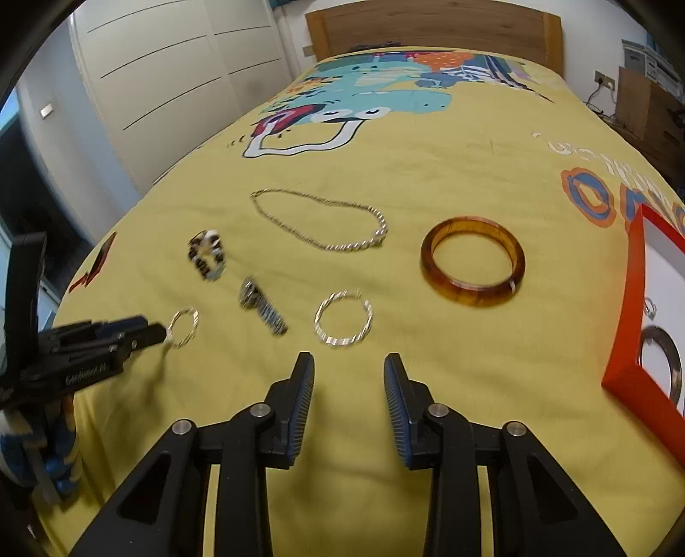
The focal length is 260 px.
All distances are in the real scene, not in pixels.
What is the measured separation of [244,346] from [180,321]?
8.7 cm

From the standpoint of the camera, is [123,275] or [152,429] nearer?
[152,429]

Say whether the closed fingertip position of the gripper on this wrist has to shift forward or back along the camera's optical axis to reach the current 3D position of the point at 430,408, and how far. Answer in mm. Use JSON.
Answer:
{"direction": "back", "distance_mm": 52}

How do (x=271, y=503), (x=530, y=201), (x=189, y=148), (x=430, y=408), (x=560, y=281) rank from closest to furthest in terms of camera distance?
(x=430, y=408), (x=271, y=503), (x=560, y=281), (x=530, y=201), (x=189, y=148)

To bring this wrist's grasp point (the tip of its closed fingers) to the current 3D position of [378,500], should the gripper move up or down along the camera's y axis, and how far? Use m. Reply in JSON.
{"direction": "down", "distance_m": 0.069}

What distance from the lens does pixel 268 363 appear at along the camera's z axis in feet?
0.546

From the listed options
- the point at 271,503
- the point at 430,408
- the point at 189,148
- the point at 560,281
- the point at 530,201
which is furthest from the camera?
the point at 189,148

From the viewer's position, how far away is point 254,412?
75mm

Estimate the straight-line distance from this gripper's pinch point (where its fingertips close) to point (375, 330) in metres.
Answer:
0.039

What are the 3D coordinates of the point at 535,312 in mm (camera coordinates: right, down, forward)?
(121, 13, 139)

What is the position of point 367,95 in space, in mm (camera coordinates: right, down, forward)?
(46, -494, 526)

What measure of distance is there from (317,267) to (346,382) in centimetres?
9.4

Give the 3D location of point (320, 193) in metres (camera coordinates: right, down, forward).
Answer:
(-0.030, -0.104, 0.260)

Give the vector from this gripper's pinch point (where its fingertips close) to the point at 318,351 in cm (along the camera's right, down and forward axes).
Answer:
(-2.0, 0.1, 3.4)

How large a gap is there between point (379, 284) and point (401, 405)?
0.106 m

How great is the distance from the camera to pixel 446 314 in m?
0.155

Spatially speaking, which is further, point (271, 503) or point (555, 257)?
point (555, 257)

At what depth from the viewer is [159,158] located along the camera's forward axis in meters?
0.823

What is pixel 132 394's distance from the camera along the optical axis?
0.565ft

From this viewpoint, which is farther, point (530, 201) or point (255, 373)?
point (530, 201)

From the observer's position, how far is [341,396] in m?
0.141

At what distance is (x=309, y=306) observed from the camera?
18.5 centimetres

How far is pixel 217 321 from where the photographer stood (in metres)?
0.199

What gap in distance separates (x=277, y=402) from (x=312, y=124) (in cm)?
48.6

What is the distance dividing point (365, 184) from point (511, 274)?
0.167 m

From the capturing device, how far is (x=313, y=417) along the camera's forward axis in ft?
0.450

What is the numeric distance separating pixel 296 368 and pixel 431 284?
106 millimetres
